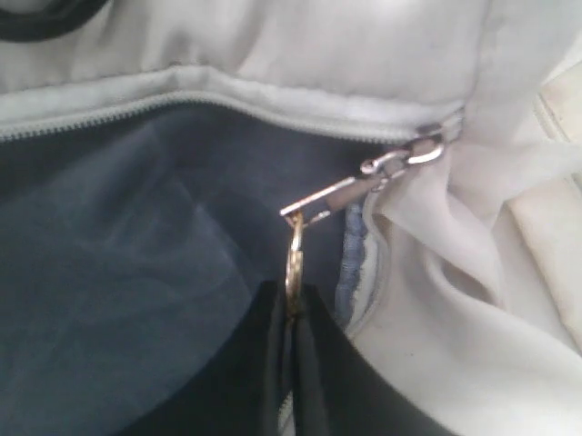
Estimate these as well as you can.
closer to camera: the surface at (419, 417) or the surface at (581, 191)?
The surface at (419, 417)
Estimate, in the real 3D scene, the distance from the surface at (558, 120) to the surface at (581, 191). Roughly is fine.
Approximately 3 cm
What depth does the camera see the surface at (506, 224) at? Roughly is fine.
Approximately 20 cm
